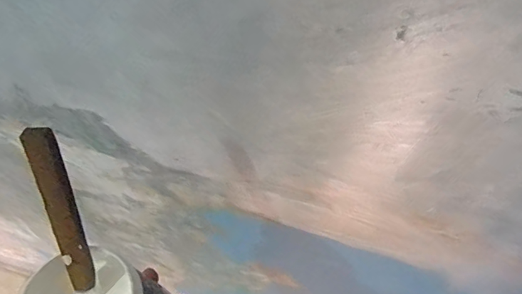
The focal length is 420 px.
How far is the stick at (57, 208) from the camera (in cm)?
35.4
